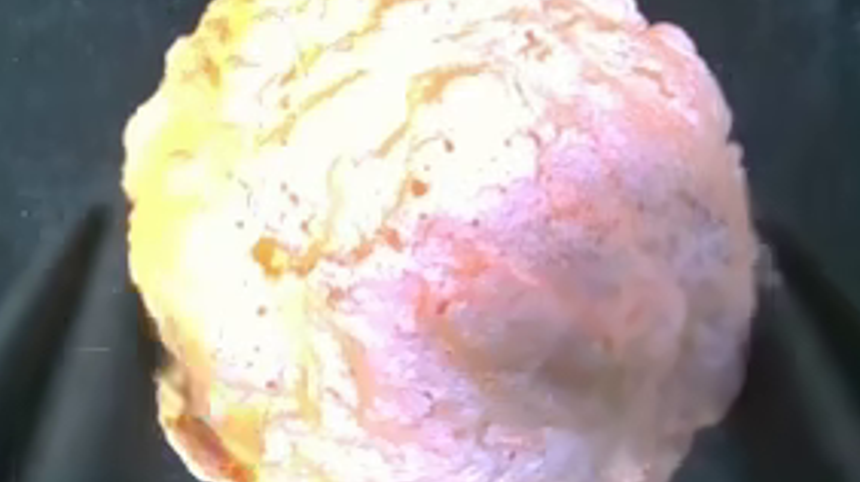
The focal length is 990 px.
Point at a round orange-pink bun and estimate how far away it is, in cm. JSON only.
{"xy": [440, 199], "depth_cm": 8.5}
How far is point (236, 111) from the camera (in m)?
0.10
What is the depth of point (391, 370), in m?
0.09
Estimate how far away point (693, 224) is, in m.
0.09
